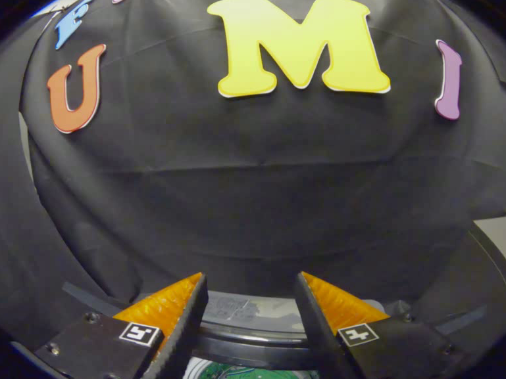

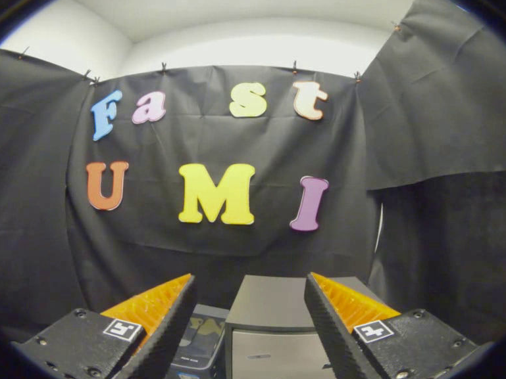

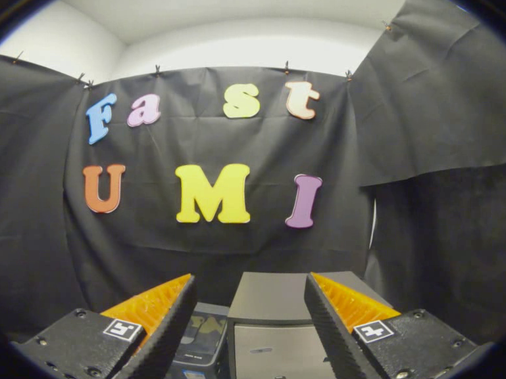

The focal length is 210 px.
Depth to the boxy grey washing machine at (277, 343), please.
14.5 inches.
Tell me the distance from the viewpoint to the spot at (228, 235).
39.0 inches.
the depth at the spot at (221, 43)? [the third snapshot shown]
43.0 inches.
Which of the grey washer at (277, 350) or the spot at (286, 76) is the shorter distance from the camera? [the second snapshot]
The grey washer at (277, 350).
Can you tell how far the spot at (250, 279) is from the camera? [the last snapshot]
24.1 inches.
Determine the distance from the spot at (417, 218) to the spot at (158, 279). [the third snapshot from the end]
38.1 inches.
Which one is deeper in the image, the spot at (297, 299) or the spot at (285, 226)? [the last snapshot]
The spot at (285, 226).
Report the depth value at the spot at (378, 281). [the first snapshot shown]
23.7 inches.
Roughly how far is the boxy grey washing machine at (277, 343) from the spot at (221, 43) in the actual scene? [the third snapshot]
68.7 inches.
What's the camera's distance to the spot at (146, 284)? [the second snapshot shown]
38.1 inches.
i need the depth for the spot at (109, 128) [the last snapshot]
41.2 inches.
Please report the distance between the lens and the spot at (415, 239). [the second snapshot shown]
24.4 inches.
